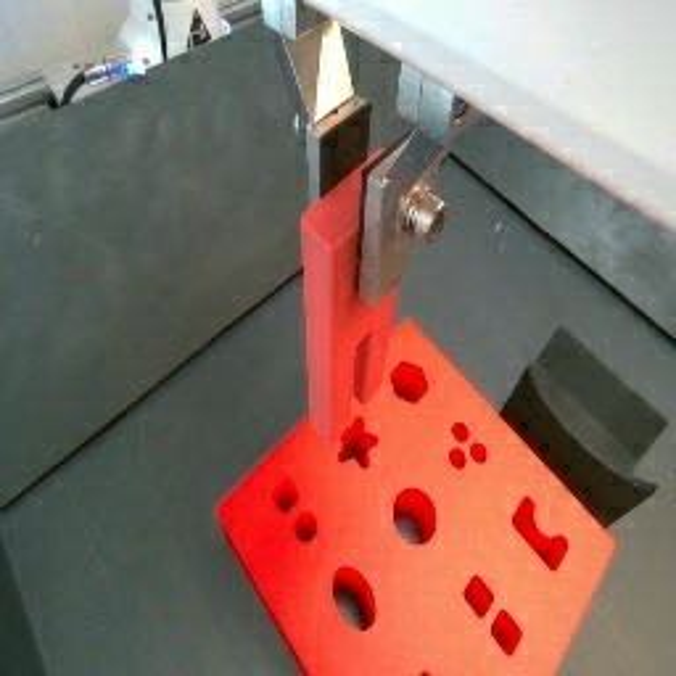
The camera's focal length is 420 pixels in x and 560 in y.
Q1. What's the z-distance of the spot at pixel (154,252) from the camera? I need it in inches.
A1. Depth: 15.9 inches.

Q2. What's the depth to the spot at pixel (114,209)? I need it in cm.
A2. Looks like 37.7 centimetres.

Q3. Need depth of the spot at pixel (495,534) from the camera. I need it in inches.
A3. The depth is 12.8 inches.

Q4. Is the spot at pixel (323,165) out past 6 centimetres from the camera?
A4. yes

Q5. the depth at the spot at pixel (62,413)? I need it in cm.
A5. The spot at pixel (62,413) sits about 37.4 centimetres away.

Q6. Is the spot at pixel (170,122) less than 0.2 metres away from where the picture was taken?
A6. no

